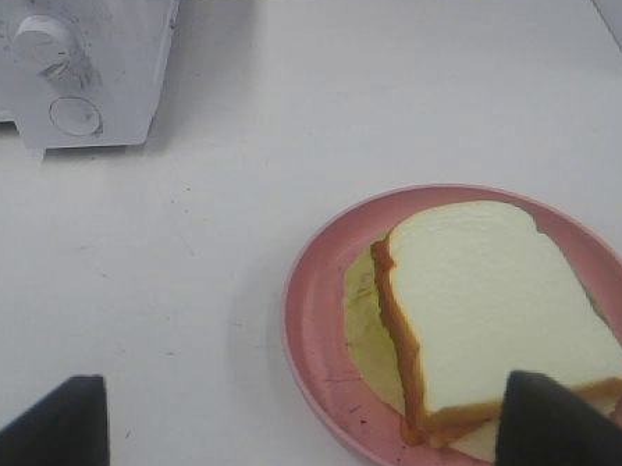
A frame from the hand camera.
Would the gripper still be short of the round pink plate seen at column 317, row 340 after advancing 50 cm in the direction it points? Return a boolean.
false
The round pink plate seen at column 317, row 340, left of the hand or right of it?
right
